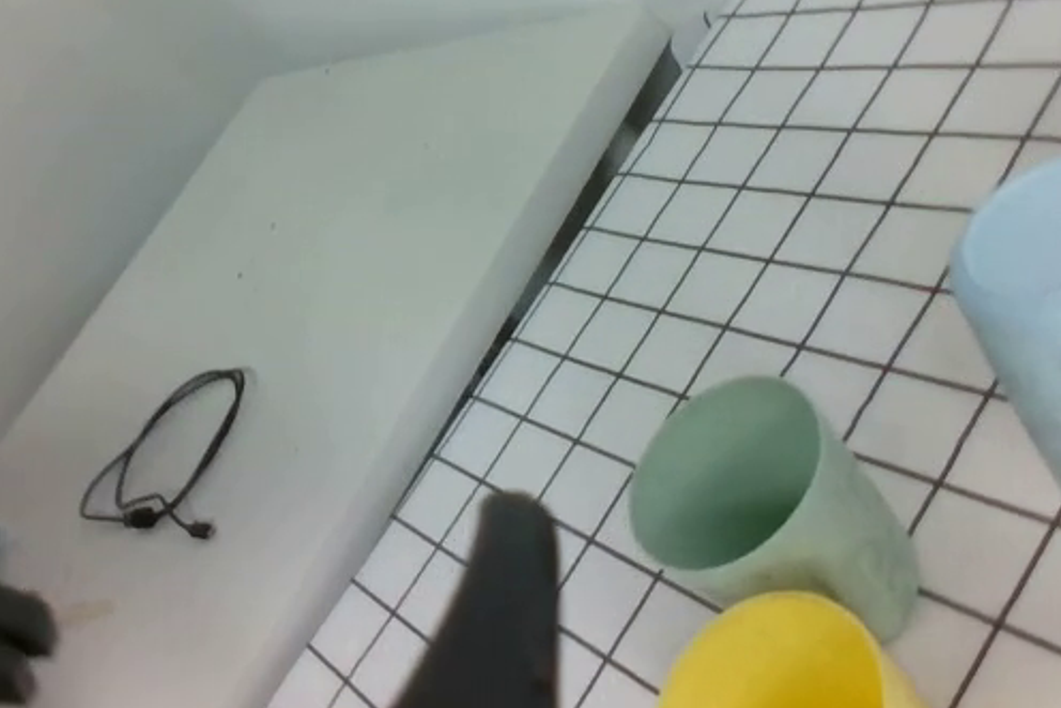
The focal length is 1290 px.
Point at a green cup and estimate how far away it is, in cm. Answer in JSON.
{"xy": [751, 501], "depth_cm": 46.4}
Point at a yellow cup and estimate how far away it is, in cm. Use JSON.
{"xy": [786, 662], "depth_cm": 39.3}
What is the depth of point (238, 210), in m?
1.139
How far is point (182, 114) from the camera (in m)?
1.359
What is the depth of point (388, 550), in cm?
68.7
